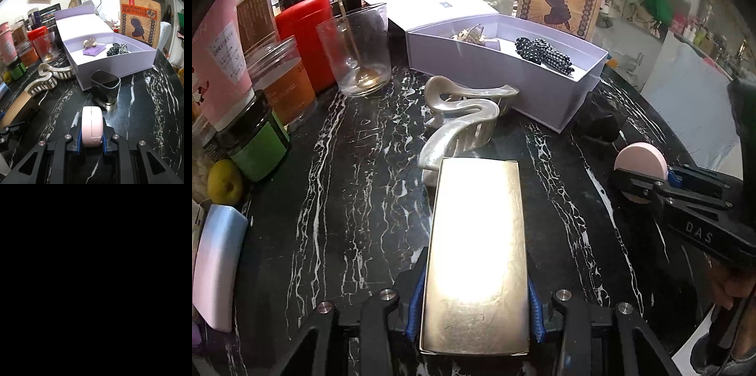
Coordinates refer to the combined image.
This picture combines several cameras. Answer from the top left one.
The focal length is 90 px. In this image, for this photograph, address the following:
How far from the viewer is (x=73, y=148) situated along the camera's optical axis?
0.065m

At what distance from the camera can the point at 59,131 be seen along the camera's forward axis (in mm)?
124

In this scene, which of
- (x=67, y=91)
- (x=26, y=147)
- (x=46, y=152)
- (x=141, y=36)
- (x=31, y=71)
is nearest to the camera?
(x=46, y=152)

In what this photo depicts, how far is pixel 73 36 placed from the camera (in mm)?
282

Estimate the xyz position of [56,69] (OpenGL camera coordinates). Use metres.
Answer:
(-0.081, 0.054, -0.186)

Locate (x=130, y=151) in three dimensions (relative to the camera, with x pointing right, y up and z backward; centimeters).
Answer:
(3.6, -5.4, -6.1)

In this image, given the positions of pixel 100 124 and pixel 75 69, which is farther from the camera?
pixel 75 69

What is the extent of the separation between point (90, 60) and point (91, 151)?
0.234 meters

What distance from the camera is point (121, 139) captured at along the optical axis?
0.230ft

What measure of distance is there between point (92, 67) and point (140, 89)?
10.8 cm

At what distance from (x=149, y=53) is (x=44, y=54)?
333mm

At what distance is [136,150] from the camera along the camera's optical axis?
60mm

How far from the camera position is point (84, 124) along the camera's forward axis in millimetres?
78

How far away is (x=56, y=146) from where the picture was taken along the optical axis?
0.198ft

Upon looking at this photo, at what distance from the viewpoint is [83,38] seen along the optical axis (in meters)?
0.293

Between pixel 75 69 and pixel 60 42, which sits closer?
pixel 75 69

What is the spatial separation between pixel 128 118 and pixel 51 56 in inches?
12.28

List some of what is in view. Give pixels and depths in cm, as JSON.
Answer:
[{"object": "pink round case", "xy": [92, 126], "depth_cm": 7.7}, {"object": "lavender box", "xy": [116, 62], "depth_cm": 15.6}]
